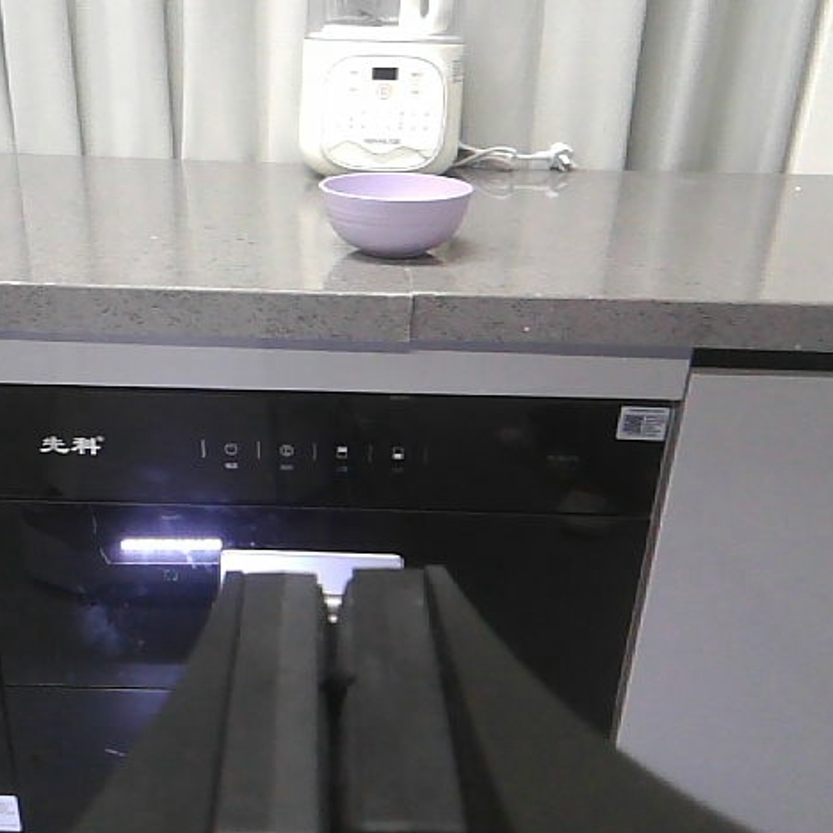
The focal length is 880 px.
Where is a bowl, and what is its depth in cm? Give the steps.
Pixel: (394, 214)
Edge pixels: (328, 215), (463, 215)
Size in the image = 463 − 328 = 135 px
True size ≈ 11.6 cm
Depth = focal length × true size / size in the image = 880 × 11.6 / 135 = 75.6 cm
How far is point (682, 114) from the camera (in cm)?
124.2
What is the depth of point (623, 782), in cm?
7.2
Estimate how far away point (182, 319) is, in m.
0.697
